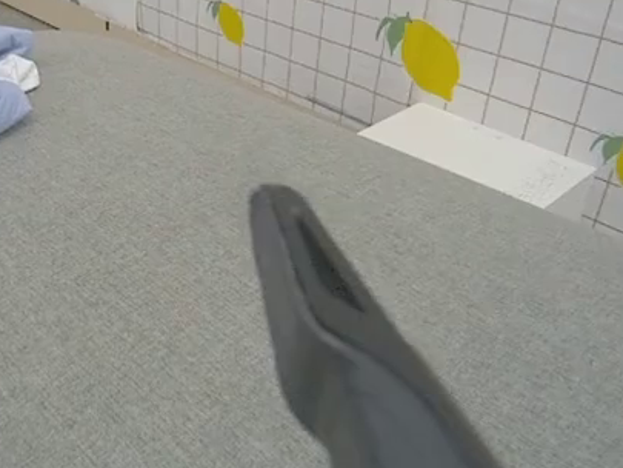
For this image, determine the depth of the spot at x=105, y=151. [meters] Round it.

0.44 meters

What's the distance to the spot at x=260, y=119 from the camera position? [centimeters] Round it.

51 centimeters

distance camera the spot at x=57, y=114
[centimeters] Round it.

48 centimeters

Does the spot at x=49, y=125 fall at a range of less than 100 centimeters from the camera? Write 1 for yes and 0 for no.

1

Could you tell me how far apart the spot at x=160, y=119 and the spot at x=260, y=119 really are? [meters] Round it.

0.07 meters

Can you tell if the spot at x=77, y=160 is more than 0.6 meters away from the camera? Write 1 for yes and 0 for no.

0

